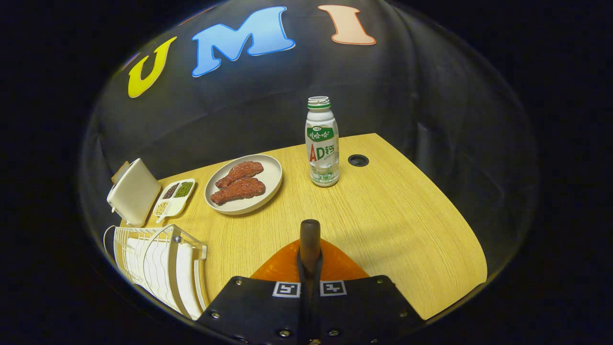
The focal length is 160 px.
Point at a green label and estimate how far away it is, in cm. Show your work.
Pixel: (323, 141)
Opposite edges: (307, 133), (333, 133)
Size in pixels = 333 - 307 = 26 px
Real size ~ 4.2 cm
Distance from the camera = focal length * real size / size in pixels = 160 * 4.2 / 26 = 25.8 cm
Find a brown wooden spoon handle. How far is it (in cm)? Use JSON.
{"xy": [310, 239], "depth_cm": 10.0}
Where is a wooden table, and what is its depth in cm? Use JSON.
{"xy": [407, 225], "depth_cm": 21.9}
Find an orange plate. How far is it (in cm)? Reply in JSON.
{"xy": [282, 267], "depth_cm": 9.0}
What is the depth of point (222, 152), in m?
0.493
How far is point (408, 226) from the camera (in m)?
0.218
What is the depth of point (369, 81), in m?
0.408
